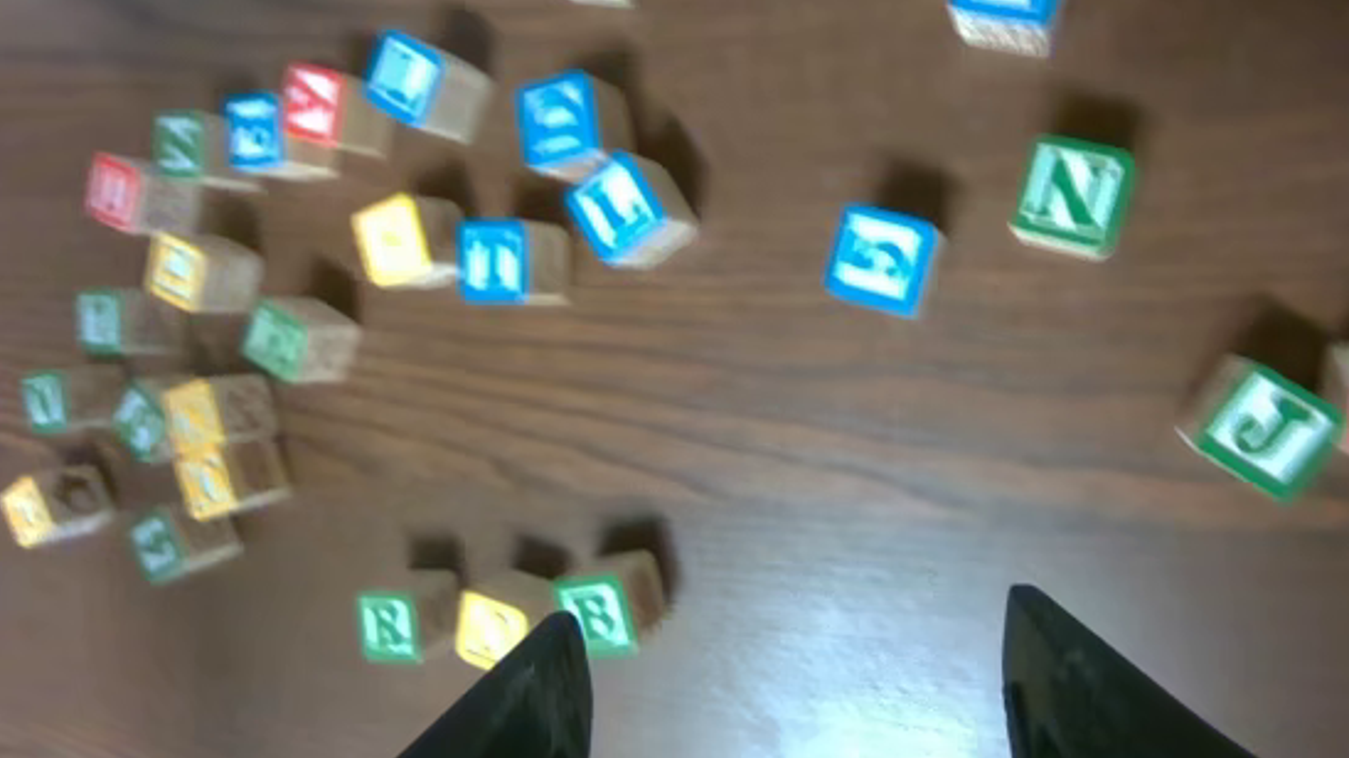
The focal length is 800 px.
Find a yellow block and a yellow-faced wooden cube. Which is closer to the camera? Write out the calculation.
Yellow block: pixel (493, 623), depth ≈ 32.2 cm
Yellow-faced wooden cube: pixel (55, 505), depth ≈ 41.3 cm
Compare the depths: 32.2 < 41.3
Closer to the camera: yellow block
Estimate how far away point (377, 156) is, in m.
0.36
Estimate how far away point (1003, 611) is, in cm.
28.7
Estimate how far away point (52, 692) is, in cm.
46.8
